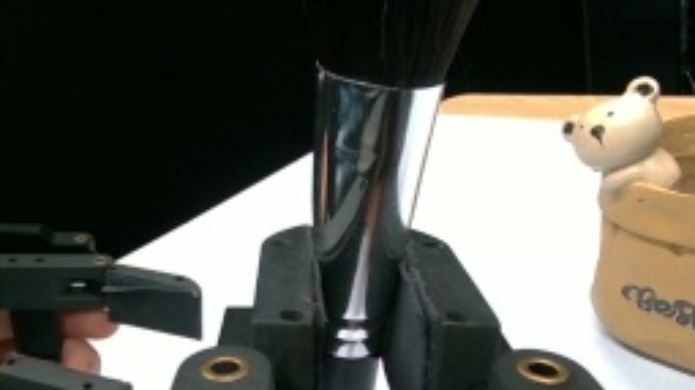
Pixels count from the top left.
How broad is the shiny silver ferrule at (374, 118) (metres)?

0.014 m.

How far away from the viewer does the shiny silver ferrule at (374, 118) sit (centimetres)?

7.6 cm.

